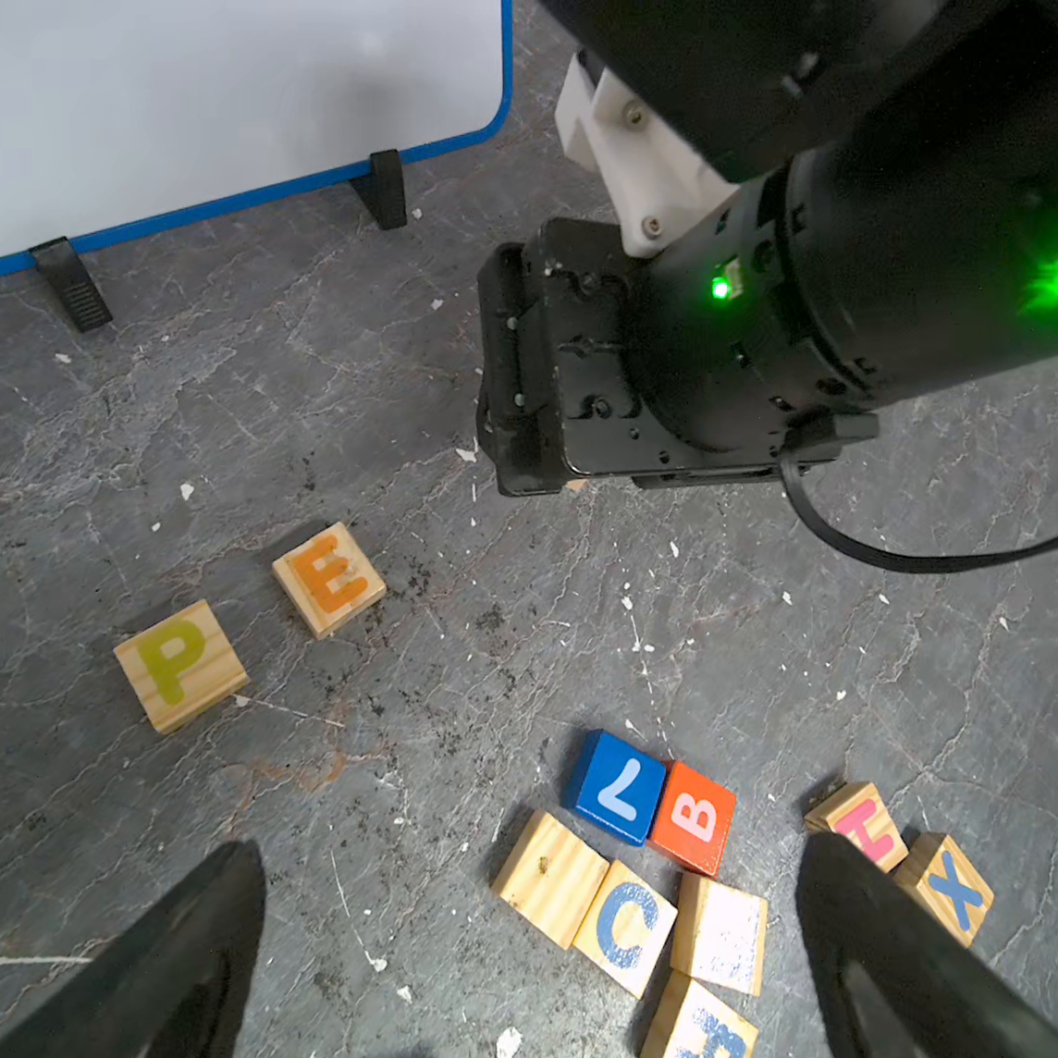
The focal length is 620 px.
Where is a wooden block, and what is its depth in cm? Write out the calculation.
Position in the image: (179, 660)
Edge pixels: (158, 624), (205, 708)
Size in the image = √((205 − 158)² + (708 − 624)²) = 96 px
Real size ≈ 3.0 cm
Distance = focal length × real size ÷ size in the image = 620 × 3.0 ÷ 96 = 19.4 cm
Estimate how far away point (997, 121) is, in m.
0.085
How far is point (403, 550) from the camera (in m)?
0.252
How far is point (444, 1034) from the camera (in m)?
0.201
